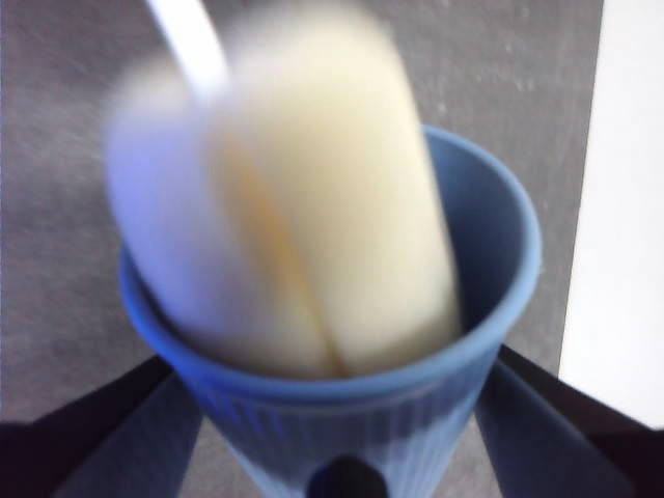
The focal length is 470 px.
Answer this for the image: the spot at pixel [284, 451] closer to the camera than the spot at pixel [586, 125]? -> Yes.
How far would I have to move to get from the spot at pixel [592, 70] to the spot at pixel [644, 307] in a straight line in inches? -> 12.7 inches.
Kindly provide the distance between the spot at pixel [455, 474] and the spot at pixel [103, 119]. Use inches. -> 19.9 inches.
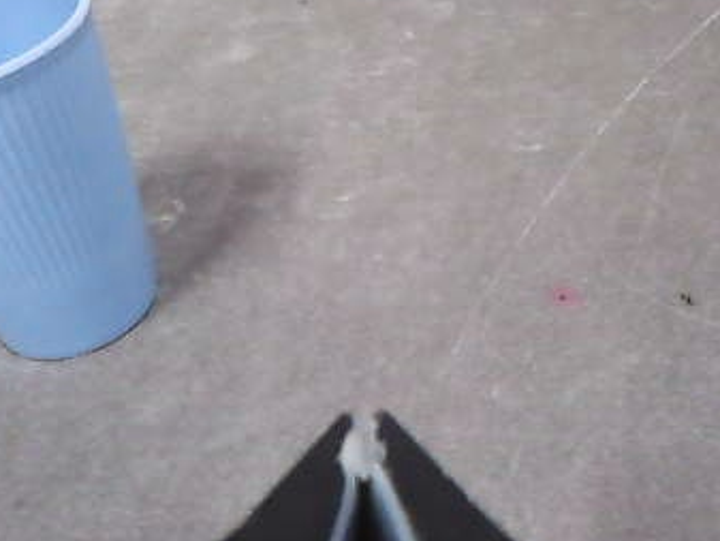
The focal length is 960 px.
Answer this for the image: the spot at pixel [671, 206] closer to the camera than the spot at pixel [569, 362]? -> No.
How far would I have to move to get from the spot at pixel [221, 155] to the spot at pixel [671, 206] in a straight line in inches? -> 7.2 inches.
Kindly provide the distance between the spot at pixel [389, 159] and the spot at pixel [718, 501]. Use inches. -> 7.4 inches.
